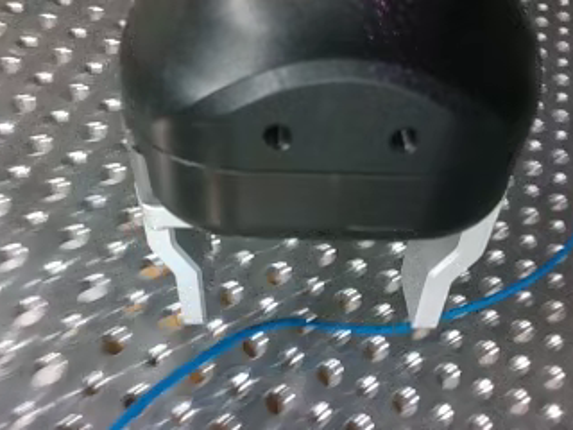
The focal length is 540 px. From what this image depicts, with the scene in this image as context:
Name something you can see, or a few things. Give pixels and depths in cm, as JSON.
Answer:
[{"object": "table", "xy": [13, 180], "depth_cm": 19.2}]

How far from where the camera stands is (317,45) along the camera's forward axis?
0.07 meters

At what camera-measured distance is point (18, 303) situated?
0.18m

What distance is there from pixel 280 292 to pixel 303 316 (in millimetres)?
12

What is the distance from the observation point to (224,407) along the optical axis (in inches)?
6.89

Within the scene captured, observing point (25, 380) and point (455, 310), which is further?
point (455, 310)

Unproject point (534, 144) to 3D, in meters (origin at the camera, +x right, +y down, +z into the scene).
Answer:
(0.114, -0.032, 0.250)

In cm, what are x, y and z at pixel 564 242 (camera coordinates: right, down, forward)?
(11.8, 1.2, 23.1)

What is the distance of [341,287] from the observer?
20.1 centimetres

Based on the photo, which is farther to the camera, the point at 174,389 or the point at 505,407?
the point at 505,407

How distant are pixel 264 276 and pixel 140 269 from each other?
0.142ft

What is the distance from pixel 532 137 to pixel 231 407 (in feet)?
0.59

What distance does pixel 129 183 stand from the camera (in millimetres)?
201

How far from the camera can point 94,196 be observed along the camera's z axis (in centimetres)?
19.6

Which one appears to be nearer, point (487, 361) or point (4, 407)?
point (4, 407)

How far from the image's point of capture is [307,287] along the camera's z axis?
0.20 metres

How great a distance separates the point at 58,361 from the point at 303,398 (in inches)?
3.14

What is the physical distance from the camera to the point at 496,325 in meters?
0.21
